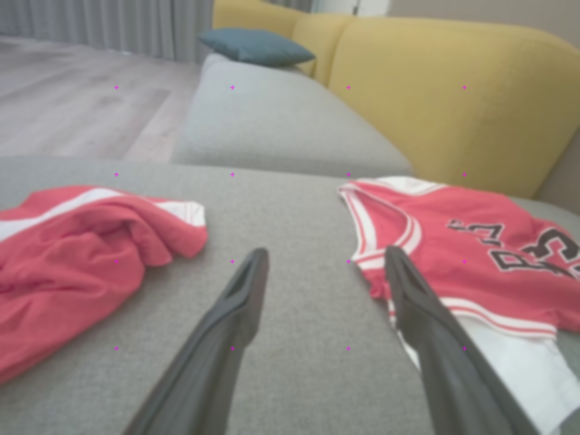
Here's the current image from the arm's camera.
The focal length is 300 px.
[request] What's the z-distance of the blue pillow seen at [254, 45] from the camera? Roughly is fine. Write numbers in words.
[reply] one hundred fifty-four centimetres
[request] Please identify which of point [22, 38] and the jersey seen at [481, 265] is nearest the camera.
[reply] the jersey seen at [481, 265]
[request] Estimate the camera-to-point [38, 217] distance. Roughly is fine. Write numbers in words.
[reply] twenty-six centimetres
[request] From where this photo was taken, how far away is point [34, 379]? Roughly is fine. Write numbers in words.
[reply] seventeen centimetres
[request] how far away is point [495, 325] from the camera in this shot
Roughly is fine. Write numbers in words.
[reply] twenty-two centimetres
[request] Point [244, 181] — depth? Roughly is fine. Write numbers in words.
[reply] forty centimetres
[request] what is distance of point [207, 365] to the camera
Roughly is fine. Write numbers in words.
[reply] six centimetres
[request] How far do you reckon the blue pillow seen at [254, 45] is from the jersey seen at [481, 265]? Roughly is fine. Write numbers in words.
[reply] one hundred sixty centimetres
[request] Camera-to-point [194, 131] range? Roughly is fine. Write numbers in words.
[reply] sixty-four centimetres
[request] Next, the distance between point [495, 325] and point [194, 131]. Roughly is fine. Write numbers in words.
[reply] sixty-one centimetres
